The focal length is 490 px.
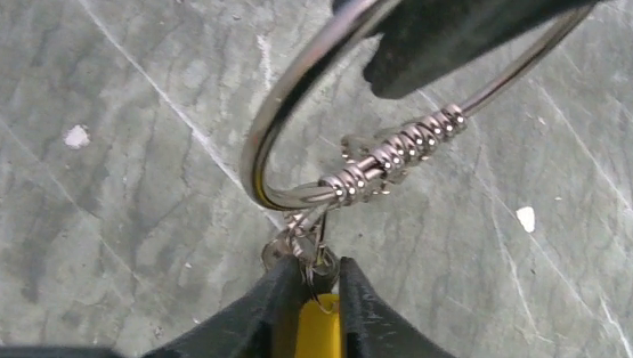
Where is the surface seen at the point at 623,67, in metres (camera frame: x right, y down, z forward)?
(0.144, -0.052, 0.226)

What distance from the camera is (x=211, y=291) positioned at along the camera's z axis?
146 millimetres

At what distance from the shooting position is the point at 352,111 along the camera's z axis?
6.89 inches

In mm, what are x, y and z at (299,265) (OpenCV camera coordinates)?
(-5, 24, 136)

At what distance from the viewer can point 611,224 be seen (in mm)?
202

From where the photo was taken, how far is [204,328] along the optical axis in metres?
0.09

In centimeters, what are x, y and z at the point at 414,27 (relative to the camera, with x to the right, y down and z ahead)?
(1.2, -1.9, 6.1)

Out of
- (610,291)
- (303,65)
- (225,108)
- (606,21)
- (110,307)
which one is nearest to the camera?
(303,65)

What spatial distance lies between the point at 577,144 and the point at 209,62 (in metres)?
0.15

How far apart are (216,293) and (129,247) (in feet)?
0.09

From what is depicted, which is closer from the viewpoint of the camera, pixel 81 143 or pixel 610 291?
pixel 81 143

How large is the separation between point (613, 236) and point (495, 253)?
0.204 feet

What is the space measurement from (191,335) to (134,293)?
6.0 centimetres

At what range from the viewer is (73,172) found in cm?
14.2

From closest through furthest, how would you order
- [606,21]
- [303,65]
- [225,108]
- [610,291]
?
[303,65] < [225,108] < [610,291] < [606,21]

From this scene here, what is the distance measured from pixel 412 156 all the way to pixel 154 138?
0.253 ft

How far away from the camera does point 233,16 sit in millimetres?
169

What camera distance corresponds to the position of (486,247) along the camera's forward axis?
18.0cm

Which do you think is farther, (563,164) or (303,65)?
(563,164)

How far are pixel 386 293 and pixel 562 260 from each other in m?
0.08

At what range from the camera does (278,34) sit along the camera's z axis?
0.566 ft

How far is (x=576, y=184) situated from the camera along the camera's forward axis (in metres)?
0.20

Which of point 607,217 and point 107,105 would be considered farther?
point 607,217
